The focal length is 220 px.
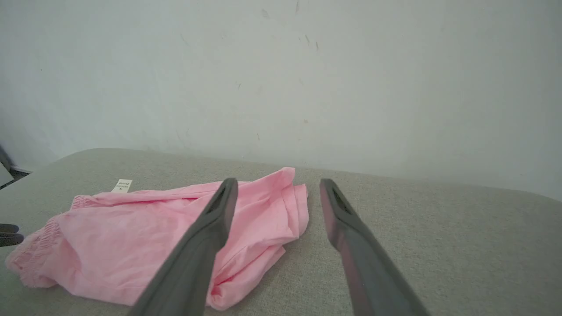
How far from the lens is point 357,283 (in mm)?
65

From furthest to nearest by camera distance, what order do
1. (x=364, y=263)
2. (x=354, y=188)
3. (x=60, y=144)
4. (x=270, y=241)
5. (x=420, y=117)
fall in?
1. (x=60, y=144)
2. (x=420, y=117)
3. (x=354, y=188)
4. (x=270, y=241)
5. (x=364, y=263)

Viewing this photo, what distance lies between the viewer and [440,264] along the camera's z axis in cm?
22.5

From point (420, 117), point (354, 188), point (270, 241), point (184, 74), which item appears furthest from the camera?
point (184, 74)

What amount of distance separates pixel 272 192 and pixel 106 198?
0.761ft

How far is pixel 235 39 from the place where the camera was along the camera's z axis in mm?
448

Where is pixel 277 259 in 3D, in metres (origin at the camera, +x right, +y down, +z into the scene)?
(-0.002, 0.112, 0.237)

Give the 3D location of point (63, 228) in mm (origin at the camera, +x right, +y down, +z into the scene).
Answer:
(-253, 84, 243)

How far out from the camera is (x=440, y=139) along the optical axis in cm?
43.6

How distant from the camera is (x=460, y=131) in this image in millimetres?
417

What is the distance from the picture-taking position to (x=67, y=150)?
88.7 centimetres

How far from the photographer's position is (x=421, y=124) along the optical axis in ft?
1.42

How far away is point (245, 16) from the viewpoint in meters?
0.42

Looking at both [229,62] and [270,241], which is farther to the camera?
[229,62]

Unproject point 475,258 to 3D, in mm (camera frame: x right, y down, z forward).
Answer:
(217, 112, 230)

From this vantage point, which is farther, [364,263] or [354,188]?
[354,188]

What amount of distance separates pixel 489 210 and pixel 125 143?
952mm

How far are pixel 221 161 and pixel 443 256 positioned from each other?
39.7 cm

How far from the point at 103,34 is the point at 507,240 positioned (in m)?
0.89

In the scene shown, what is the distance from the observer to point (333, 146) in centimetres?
51.4

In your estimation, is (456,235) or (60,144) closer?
(456,235)

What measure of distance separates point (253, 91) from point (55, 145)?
3.296 ft

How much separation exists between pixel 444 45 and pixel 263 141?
410 mm
